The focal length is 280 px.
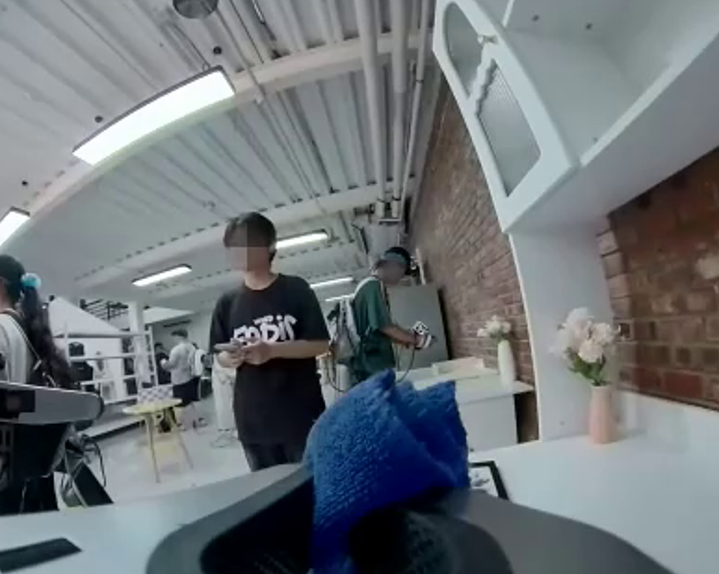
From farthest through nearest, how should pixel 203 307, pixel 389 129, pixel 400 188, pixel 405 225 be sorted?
1. pixel 203 307
2. pixel 405 225
3. pixel 400 188
4. pixel 389 129

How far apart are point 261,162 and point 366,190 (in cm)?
130.5

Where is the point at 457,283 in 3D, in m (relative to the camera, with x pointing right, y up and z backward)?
(0.764, 0.039, -2.151)

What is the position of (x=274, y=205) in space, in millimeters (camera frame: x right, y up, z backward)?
(-1064, 1054, -3457)

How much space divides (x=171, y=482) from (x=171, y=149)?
3.009 meters

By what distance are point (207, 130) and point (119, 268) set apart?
3.182 metres

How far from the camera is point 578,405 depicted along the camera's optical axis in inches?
21.64

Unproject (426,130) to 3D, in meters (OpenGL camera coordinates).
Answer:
(0.523, 1.220, -2.086)

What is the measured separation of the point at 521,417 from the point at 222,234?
3793 mm

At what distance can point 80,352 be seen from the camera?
136.52 inches

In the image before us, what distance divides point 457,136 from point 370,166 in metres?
1.600

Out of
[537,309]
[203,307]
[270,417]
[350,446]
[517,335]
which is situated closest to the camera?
[350,446]

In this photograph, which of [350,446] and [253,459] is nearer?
[350,446]

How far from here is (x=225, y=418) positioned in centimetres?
330.5

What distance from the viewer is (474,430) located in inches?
43.10

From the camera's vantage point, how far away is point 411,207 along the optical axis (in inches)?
138.38

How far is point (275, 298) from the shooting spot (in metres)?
0.997

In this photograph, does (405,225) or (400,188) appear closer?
(400,188)

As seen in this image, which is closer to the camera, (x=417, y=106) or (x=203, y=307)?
(x=417, y=106)

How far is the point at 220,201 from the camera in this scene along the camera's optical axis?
3.054 m

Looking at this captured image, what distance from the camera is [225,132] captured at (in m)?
2.094

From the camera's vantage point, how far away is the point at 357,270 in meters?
4.737

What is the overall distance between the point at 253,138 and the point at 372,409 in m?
2.711
